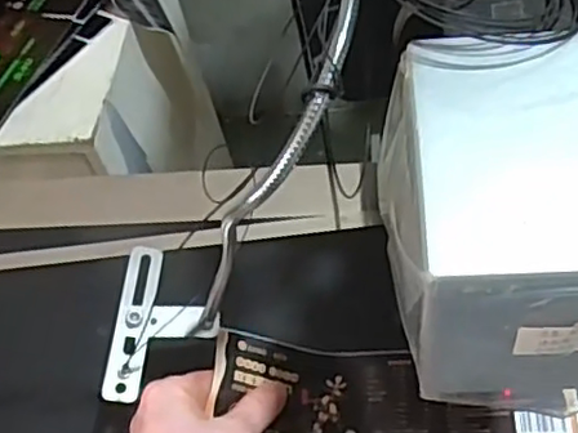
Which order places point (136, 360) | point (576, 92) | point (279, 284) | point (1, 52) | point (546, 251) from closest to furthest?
point (546, 251) → point (576, 92) → point (136, 360) → point (279, 284) → point (1, 52)

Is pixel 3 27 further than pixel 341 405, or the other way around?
pixel 3 27

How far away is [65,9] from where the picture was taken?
0.99 metres

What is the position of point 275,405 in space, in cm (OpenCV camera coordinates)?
(-0.8, 11.5, 47.7)

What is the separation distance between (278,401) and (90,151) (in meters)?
0.48

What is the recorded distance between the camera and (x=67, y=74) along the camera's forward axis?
924 mm

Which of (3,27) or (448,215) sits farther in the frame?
(3,27)

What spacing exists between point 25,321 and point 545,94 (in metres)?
0.43

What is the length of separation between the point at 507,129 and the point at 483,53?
38mm

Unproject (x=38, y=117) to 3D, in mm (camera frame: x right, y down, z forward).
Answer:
(-283, -112, 897)

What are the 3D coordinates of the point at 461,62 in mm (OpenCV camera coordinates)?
(67, -60, 295)

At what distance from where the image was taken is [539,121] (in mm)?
278

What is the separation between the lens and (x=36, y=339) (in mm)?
570

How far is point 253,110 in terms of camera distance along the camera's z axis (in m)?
1.31

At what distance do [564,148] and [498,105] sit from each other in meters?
0.03

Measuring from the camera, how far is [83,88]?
0.91 metres

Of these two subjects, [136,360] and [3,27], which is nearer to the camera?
[136,360]

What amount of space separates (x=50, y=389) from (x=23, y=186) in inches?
15.45

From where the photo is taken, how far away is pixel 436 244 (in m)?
0.25

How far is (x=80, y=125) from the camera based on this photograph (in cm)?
87.7

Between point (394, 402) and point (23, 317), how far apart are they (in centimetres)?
27.7

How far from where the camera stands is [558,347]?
0.888 ft

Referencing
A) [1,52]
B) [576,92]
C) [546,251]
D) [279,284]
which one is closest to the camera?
[546,251]
